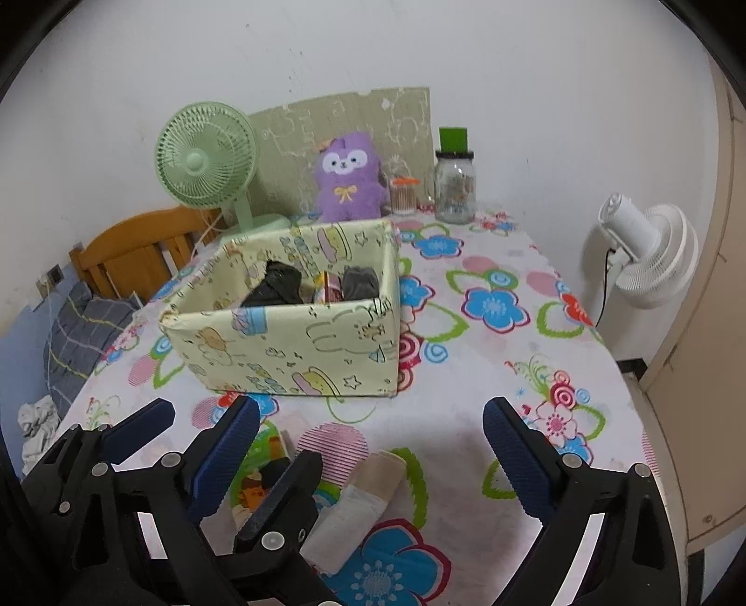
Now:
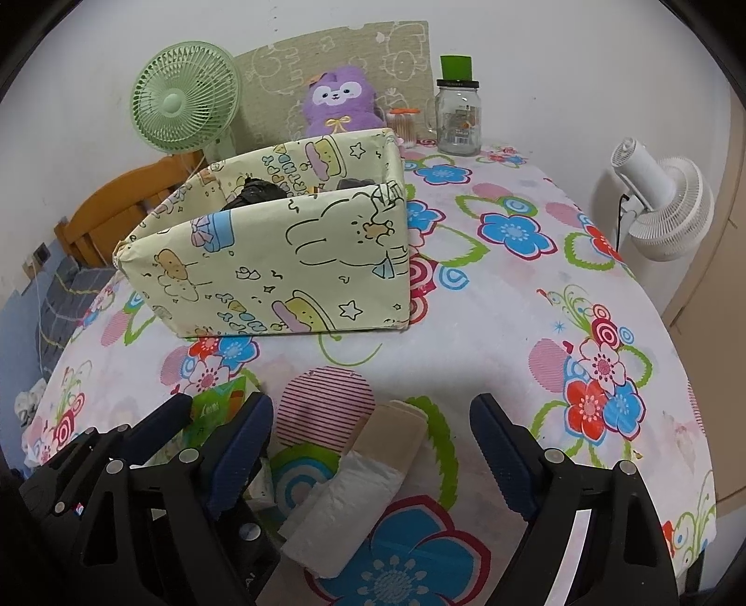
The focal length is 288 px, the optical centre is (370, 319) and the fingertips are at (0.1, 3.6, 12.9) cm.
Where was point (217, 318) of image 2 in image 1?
[246, 380]
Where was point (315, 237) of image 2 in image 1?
[328, 334]
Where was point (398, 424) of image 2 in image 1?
[384, 468]
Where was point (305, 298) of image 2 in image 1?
[318, 372]
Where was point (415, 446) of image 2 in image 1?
[396, 483]
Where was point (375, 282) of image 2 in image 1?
[371, 364]
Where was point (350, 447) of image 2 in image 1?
[349, 482]
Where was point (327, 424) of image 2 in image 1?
[332, 466]
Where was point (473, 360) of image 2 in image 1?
[446, 420]
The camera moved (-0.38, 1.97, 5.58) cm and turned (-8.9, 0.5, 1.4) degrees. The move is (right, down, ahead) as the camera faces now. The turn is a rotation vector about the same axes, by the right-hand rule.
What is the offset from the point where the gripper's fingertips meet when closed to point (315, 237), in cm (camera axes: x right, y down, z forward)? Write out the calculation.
In image 1: (328, 334)
Lens distortion: small
Without the rotation = (328, 334) rotated by (8.9, -0.5, -1.4) degrees = (325, 290)
Shift in y = 290 − 237 = 53 px
Pixels from centre = 290 − 319 = -29 px
Depth = (focal length × move down − pixels from centre × move ahead) ÷ shift = (288 × 1.97 − (-29) × 5.58) ÷ 53 = (567.36 − (-161.82)) ÷ 53 = 729.18 ÷ 53 = 13.8 cm
Right of the camera ≈ -2.8 cm
Down from the camera ≈ -4.1 cm
Offset = (right, down, depth) − fingertips = (-2.8, -4.1, 13.8) − (0.1, 3.6, 12.9) = (-2.9, -7.7, 0.9) cm
Between the fingers? no
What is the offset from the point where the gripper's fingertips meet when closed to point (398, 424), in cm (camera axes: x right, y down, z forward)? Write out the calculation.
In image 1: (384, 468)
Lens distortion: significant, but it mostly cancels in the depth
Without the rotation = (384, 468) rotated by (8.9, -0.5, -1.4) degrees = (384, 415)
Shift in x = 384 − 398 = -14 px
Pixels from centre = 384 − 370 = 14 px
Depth = (focal length × move right − pixels from centre × move ahead) ÷ shift = (288 × (-0.38) − 14 × 5.58) ÷ (-14) = (-109.44 − 78.12) ÷ (-14) = -187.56 ÷ (-14) = 13.4 cm
Right of the camera ≈ 1.3 cm
Down from the camera ≈ 5.2 cm
Offset = (right, down, depth) − fingertips = (1.3, 5.2, 13.4) − (0.1, 3.6, 12.9) = (1.2, 1.6, 0.5) cm
Between the fingers? maybe
